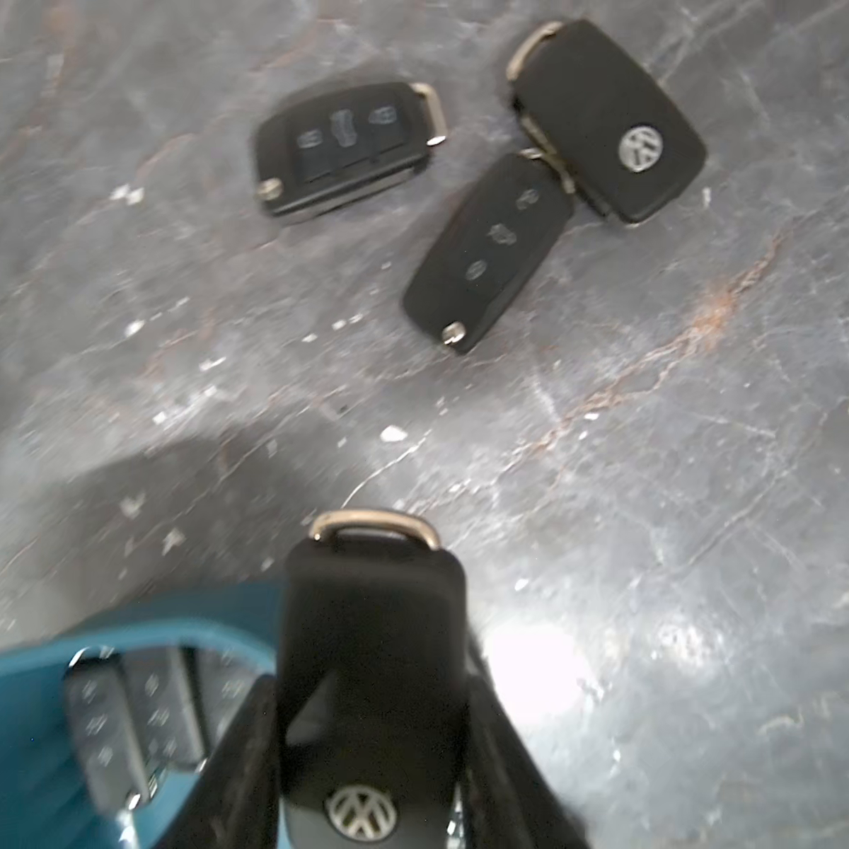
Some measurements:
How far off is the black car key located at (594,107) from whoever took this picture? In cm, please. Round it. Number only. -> 15
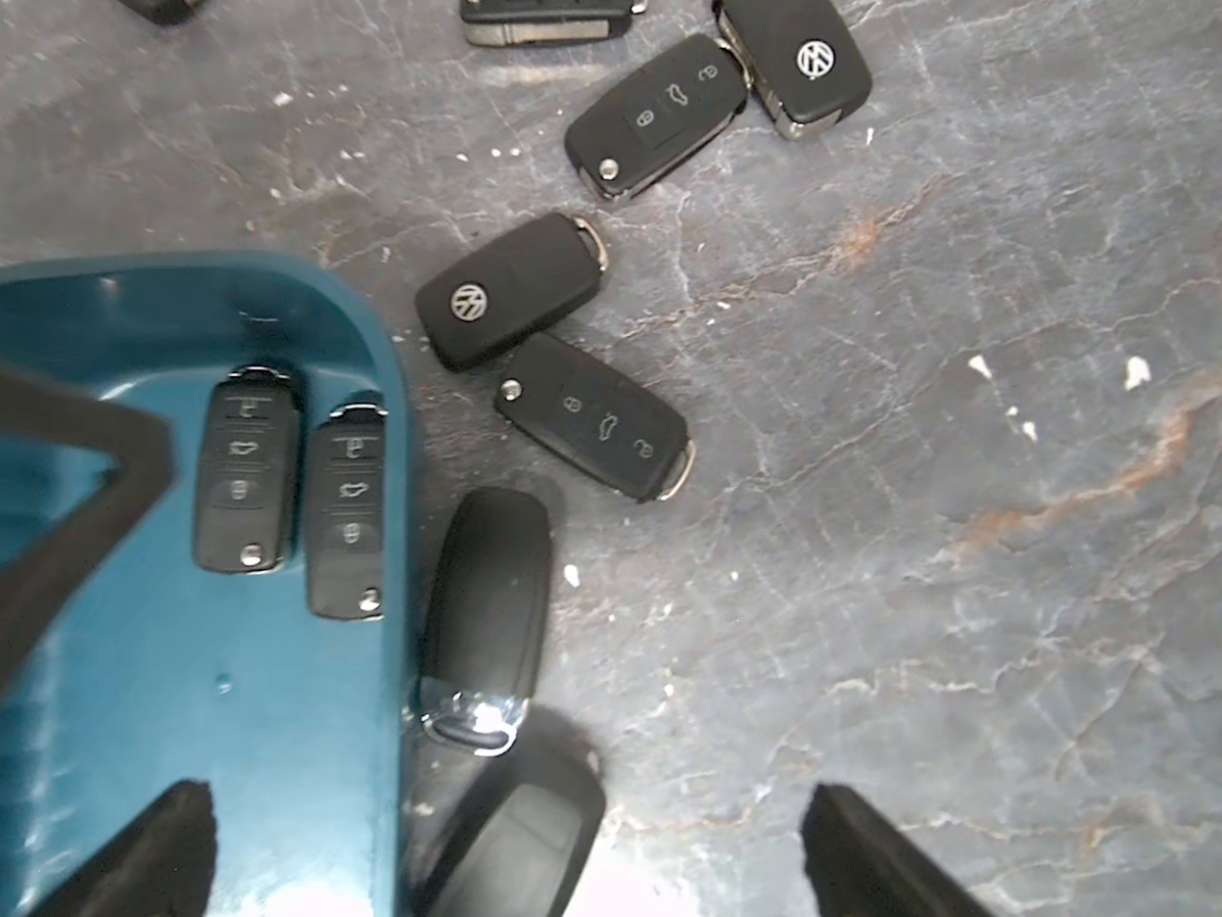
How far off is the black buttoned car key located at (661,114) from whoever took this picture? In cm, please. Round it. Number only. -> 23
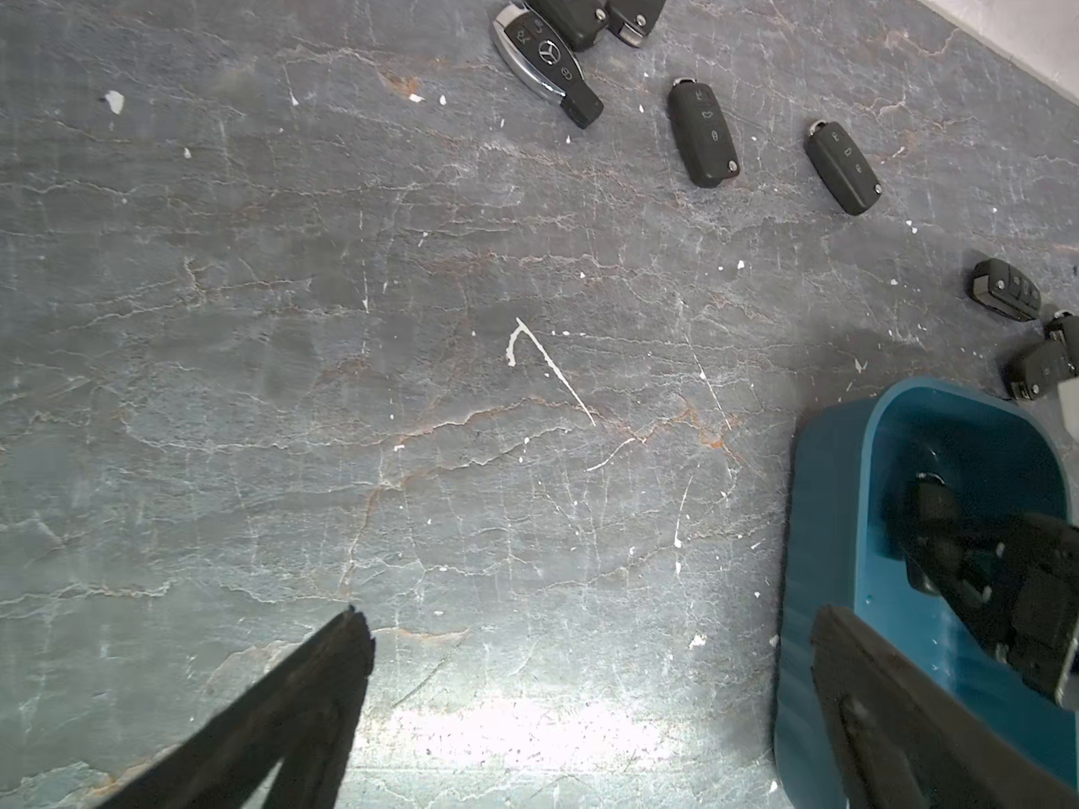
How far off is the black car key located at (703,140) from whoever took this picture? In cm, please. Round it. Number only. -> 29
